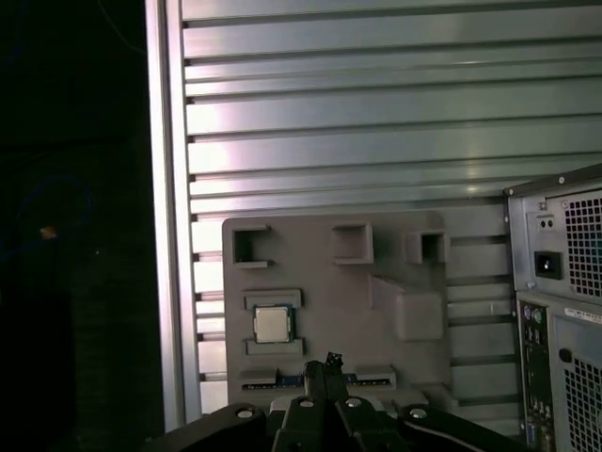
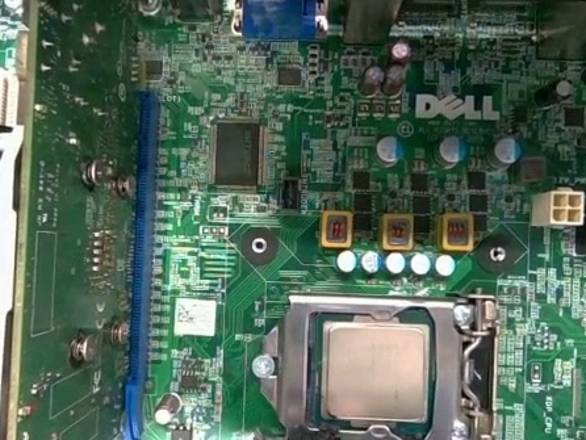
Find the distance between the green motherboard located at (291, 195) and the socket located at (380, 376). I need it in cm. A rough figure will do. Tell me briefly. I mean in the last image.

Around 6 centimetres, point to point.

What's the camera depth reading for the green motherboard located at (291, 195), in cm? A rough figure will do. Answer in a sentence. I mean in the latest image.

I'd say 16 centimetres.

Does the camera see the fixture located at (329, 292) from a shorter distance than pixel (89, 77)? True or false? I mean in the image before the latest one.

true

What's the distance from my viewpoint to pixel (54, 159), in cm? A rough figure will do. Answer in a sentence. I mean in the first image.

Its depth is about 125 centimetres.

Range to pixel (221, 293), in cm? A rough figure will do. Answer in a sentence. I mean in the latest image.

Its depth is about 17 centimetres.

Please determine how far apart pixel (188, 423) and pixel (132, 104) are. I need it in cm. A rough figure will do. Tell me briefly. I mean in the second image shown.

approx 10 centimetres

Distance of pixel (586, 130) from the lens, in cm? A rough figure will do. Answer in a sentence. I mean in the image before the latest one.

The camera is 38 centimetres from pixel (586, 130).

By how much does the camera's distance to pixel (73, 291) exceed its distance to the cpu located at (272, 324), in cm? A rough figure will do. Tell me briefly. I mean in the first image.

Just about 88 centimetres.

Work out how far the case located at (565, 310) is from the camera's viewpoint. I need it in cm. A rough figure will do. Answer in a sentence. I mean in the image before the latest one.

That's 29 centimetres.

